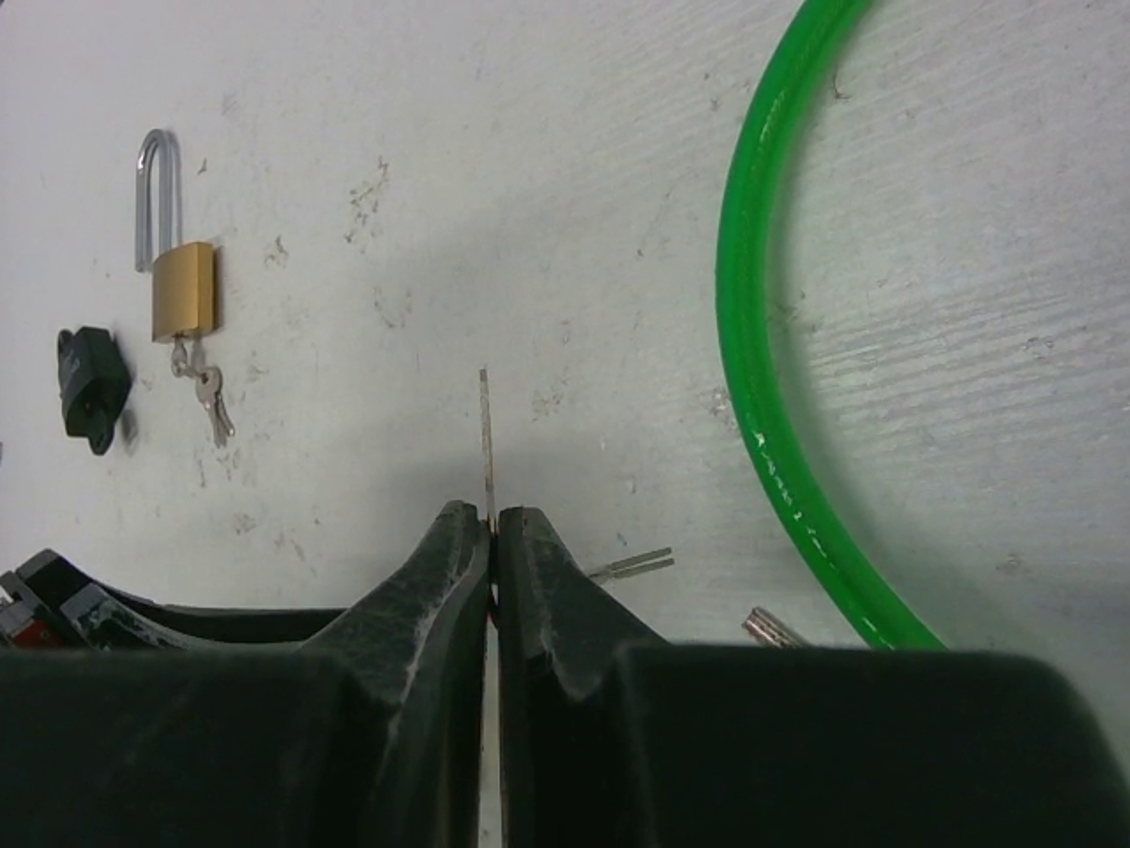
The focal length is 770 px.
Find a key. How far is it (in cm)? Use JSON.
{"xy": [209, 378], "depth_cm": 40.2}
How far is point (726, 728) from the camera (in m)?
0.03
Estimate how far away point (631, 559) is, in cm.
22.8
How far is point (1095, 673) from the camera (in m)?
0.15
